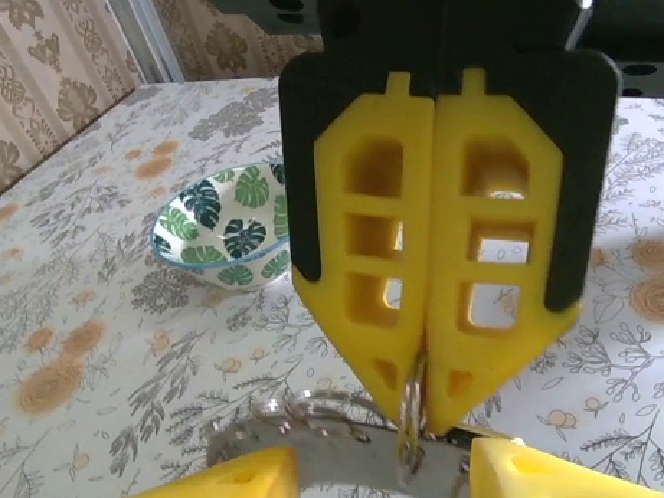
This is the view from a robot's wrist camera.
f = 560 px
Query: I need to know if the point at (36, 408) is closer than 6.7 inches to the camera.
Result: no
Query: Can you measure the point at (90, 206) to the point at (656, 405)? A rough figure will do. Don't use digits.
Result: twenty inches
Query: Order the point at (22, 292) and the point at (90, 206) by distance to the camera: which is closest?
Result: the point at (22, 292)
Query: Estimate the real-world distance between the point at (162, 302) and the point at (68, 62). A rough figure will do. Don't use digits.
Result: eighteen inches
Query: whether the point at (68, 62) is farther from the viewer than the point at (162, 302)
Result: yes
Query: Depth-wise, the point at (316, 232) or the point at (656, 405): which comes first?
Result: the point at (316, 232)
